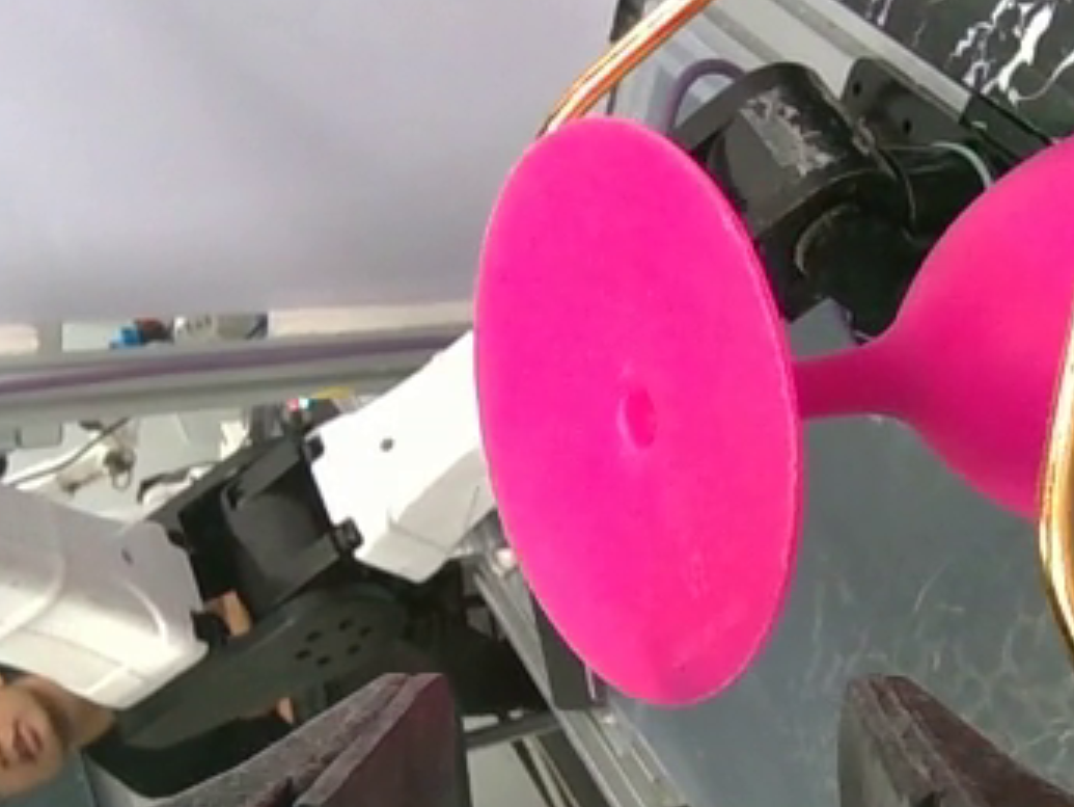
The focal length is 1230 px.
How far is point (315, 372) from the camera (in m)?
0.763
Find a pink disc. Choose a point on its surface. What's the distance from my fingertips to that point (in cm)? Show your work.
Where the fingertips would meet: at (633, 698), depth ≈ 14.9 cm
Pink disc: at (630, 344), depth ≈ 15.6 cm
Forward = object depth - fingertip depth = 15.6 - 14.9 = 0.7 cm
Right of the fingertips ≈ -0.1 cm
Down from the fingertips ≈ -4.4 cm
Total distance = sqrt(forward^2 + right^2 + down^2) = sqrt(0.7^2 + (-0.1)^2 + (-4.4)^2) = 4.5 cm
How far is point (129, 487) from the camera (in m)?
1.329
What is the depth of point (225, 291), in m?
0.732
